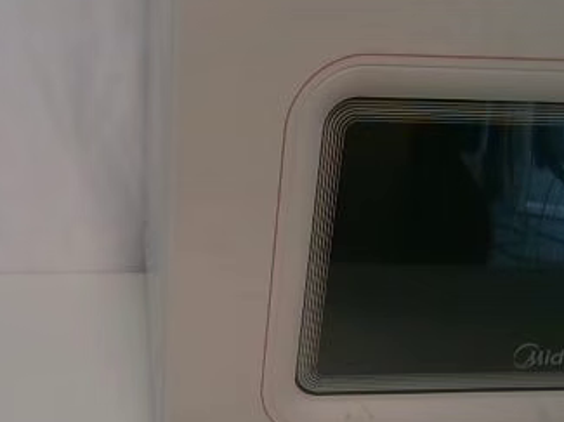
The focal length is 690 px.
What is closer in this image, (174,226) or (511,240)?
(174,226)

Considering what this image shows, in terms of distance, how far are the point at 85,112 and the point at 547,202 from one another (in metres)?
0.346

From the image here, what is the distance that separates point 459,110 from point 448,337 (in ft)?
0.321

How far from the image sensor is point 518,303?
0.300 metres

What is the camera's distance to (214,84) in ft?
0.764

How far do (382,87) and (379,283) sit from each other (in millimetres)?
80

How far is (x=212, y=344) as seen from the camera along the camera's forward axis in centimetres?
26.9

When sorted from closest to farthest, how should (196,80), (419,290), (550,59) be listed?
(196,80) < (550,59) < (419,290)

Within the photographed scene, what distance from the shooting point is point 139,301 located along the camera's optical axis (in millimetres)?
511

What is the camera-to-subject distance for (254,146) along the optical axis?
244mm

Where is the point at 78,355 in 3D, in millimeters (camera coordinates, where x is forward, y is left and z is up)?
(435, 133, -94)

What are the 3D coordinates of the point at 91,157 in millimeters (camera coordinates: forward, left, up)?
(525, 149, 42)

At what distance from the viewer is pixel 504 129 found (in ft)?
0.876

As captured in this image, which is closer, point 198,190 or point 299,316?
point 198,190

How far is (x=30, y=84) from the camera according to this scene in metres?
0.494

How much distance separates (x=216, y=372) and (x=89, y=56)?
1.013 feet

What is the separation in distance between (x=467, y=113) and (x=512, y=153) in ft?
0.087

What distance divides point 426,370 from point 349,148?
10.8 centimetres

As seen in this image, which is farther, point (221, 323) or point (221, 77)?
point (221, 323)

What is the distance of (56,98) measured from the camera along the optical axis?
50.2 cm

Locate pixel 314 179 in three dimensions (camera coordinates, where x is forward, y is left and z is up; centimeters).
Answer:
(25.5, -1.1, 1.1)

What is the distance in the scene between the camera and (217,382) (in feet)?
0.906

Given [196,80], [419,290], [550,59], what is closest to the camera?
[196,80]
